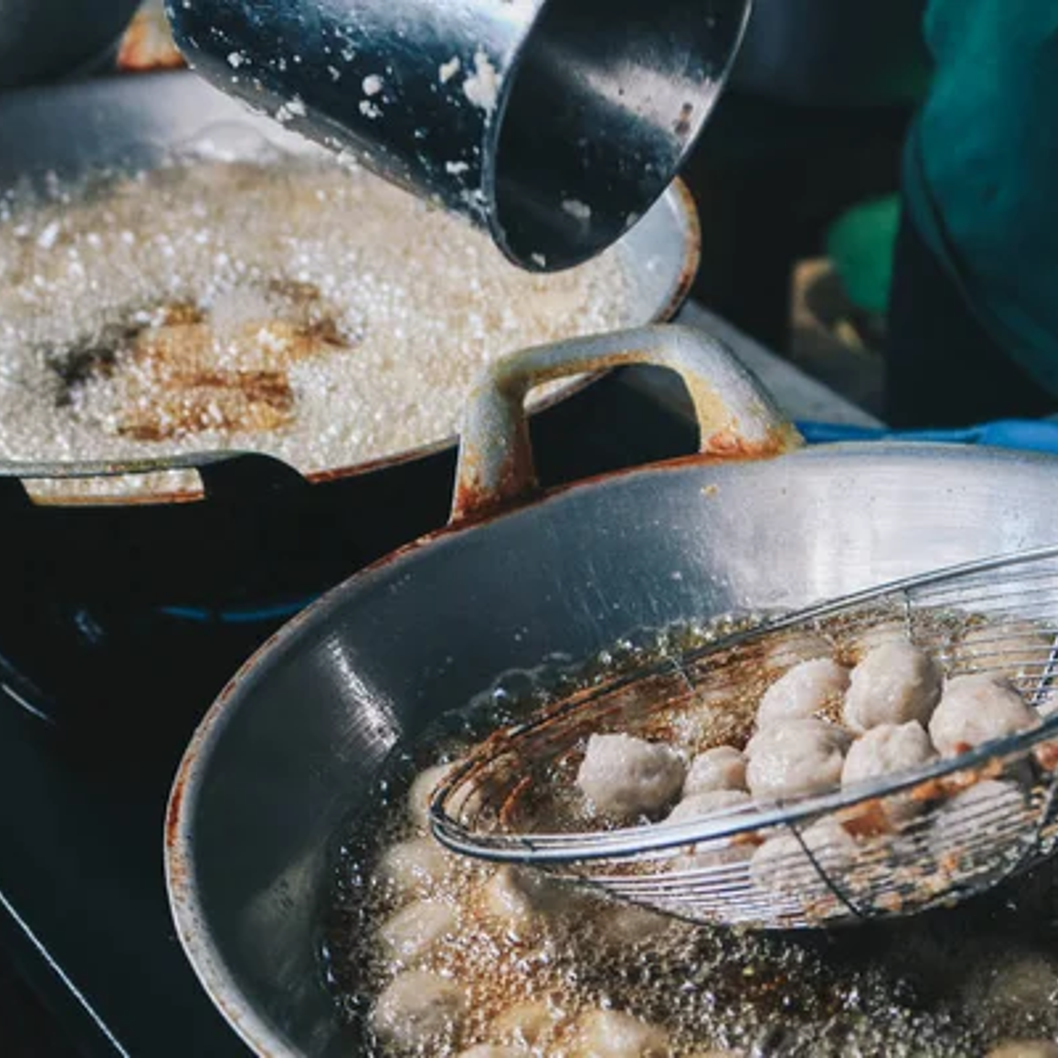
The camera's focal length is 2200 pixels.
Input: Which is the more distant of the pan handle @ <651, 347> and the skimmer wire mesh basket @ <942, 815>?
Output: pan handle
